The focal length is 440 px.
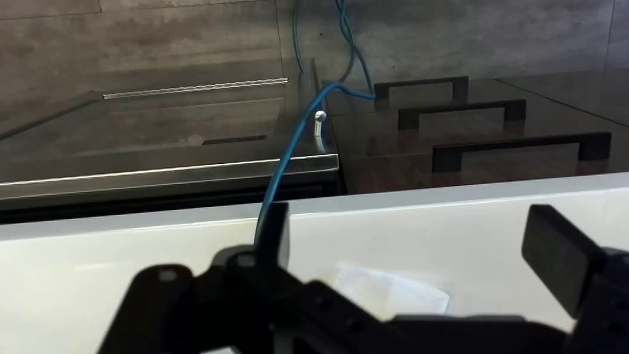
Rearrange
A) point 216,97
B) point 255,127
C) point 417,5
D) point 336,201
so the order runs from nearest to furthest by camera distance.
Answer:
point 336,201 < point 255,127 < point 216,97 < point 417,5

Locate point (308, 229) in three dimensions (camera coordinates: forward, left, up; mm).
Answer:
(438, 6, -53)

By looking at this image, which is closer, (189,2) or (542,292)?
(542,292)

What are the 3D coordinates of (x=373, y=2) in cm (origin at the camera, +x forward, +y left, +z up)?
(132.0, -18.0, 52.9)

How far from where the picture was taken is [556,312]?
0.474 metres

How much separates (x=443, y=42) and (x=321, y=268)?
111.3 cm

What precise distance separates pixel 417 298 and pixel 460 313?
52mm

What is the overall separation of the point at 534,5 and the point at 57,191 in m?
1.377

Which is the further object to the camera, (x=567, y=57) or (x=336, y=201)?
(x=567, y=57)

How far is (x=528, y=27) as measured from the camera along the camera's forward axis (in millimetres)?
1346

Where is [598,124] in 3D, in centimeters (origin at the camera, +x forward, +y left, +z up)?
(75.4, -49.4, 9.1)

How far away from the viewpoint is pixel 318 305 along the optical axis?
9.1cm

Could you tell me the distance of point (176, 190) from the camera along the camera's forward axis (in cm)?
49.9

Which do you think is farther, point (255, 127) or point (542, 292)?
point (255, 127)

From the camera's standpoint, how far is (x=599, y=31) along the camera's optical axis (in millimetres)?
1352

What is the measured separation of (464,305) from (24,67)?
4.985 feet

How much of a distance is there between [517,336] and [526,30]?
1.484m

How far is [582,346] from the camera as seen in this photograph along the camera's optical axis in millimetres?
76

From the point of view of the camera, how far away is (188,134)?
660 mm

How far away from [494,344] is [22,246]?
1.596ft

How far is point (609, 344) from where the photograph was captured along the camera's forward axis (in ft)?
0.256

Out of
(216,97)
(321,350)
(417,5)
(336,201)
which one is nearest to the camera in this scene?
(321,350)

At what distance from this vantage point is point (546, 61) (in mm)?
1379
